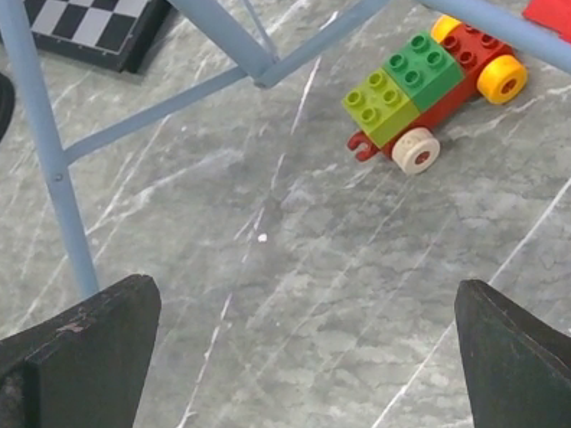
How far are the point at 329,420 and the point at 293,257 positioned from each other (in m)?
0.104

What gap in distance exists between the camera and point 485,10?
28.6 cm

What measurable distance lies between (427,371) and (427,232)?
7.9cm

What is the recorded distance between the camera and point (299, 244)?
406mm

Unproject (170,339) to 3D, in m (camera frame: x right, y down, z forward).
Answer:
(-0.078, 0.086, 0.434)

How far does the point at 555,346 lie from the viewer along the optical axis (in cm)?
9.6

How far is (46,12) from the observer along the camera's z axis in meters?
0.615

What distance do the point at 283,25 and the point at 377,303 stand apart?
9.23 inches

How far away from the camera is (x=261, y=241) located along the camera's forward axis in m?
0.423

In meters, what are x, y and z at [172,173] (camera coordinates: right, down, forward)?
(-0.086, -0.031, 0.486)

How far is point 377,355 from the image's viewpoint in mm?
355

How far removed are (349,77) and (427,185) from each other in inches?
4.10

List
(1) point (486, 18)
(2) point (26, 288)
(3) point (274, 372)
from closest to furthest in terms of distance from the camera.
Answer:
(1) point (486, 18)
(3) point (274, 372)
(2) point (26, 288)

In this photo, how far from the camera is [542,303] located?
1.041 feet

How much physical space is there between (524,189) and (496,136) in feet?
0.126

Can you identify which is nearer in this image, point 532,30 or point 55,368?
point 55,368

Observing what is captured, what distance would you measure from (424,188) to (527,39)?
11.0 cm

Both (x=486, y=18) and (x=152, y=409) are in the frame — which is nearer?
(x=486, y=18)

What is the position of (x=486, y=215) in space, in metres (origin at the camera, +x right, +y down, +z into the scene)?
(0.114, 0.001, 0.348)

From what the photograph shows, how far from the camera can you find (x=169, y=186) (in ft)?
1.588

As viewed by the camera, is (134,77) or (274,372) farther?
(134,77)

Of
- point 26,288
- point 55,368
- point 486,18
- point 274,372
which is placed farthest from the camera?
point 26,288

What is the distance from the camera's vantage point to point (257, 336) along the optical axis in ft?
1.312
